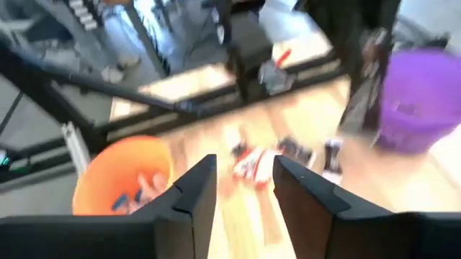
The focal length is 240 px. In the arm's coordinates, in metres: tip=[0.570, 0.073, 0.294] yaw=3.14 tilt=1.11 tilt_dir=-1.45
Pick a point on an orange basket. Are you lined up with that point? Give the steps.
Orange basket: at (137, 155)
Going straight down, the gripper lands: below the picture
Offset right in the picture: about -0.215 m
Offset up in the picture: about 0.171 m
Picture right, in the arm's axes = (cos(yaw), sin(yaw)) = (cos(3.14), sin(3.14)) = (-1.000, 0.002)
Picture up, in the arm's axes = (-sin(yaw), cos(yaw)) = (-0.002, -1.000)
Move = offset right * picture right + offset up * picture up = -0.215 * (-1.000, 0.002) + 0.171 * (-0.002, -1.000) = (0.215, -0.171) m
New position = tip + move = (0.570, 0.073) + (0.215, -0.171) = (0.785, -0.098) m
Distance to move = sqrt(0.215^2 + (-0.171)^2) = 0.275 m
Lined up (within 0.02 m)? 0.275 >= 0.02, so no
